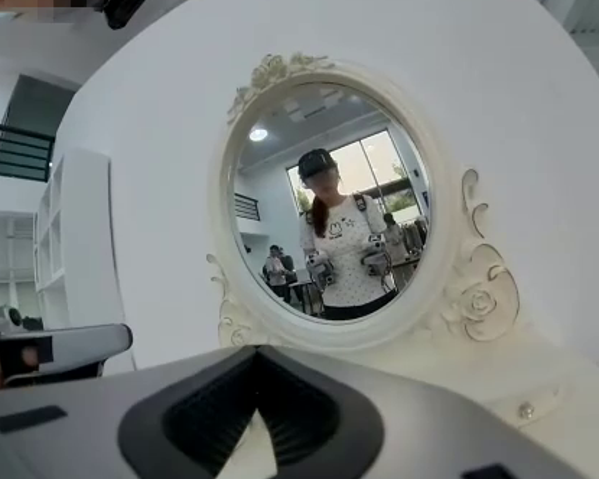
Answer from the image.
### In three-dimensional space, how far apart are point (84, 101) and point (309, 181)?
~250.2 cm.

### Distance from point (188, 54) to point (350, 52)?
~69.5 cm.

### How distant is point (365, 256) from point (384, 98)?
~31.6 cm.

